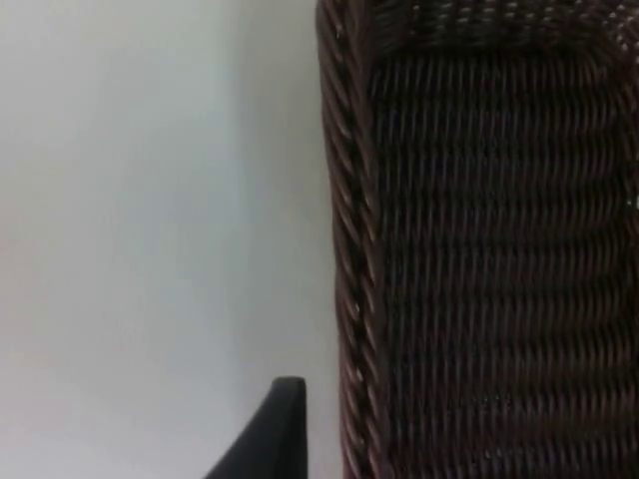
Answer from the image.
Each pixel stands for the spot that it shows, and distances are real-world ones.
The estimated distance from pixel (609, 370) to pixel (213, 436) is 18.9 cm.
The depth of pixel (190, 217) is 27.7 cm.
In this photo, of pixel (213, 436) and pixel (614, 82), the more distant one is pixel (614, 82).
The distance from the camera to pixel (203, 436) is 26.8 cm.
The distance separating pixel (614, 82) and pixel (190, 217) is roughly 22.0 cm.
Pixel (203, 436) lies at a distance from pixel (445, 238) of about 14.2 cm.
